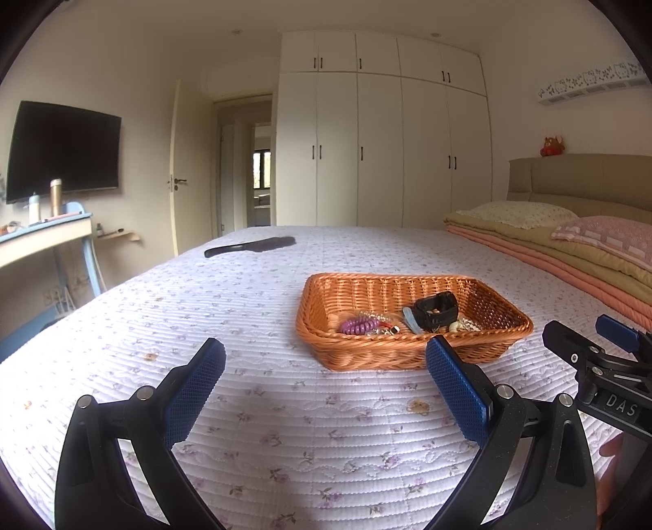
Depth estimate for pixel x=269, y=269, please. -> I'd say 62.0cm.
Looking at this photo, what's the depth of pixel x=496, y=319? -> Looks like 29.4cm.
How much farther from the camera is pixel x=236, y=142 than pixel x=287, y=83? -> Around 170.1cm deeper.
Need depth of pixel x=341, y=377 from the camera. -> Roughly 25.1cm from the viewpoint.
